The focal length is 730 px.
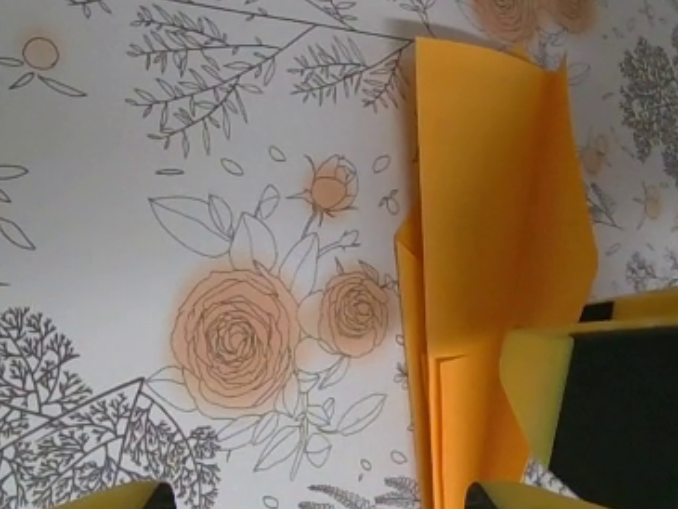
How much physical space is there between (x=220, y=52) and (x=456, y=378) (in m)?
0.128

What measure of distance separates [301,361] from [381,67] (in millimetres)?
100

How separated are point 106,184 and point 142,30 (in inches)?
1.69

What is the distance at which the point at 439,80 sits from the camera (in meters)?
0.245

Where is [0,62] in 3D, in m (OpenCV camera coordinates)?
(-0.080, -0.045, 0.166)

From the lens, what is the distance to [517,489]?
0.284ft

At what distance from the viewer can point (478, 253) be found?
0.253 metres

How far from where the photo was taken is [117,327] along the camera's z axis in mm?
179

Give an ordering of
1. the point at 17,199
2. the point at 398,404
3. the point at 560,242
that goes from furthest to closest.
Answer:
the point at 560,242, the point at 398,404, the point at 17,199

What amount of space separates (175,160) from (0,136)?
0.044m

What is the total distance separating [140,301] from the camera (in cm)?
18.3

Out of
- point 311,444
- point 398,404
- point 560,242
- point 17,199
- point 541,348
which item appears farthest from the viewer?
point 560,242

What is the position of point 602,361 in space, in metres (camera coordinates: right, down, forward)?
(0.063, 0.025, 0.175)

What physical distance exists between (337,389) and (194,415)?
1.86 inches

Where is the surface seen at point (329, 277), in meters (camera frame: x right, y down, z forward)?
(-0.003, 0.007, 0.219)

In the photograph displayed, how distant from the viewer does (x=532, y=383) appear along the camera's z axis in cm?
19.3

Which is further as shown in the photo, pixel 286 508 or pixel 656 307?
pixel 656 307

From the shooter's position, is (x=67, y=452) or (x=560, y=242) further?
(x=560, y=242)

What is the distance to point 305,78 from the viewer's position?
8.64 inches

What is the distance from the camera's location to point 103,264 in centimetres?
17.7

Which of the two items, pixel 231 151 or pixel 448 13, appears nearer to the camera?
pixel 231 151

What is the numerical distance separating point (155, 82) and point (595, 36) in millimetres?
207

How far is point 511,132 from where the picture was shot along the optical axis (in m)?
0.267
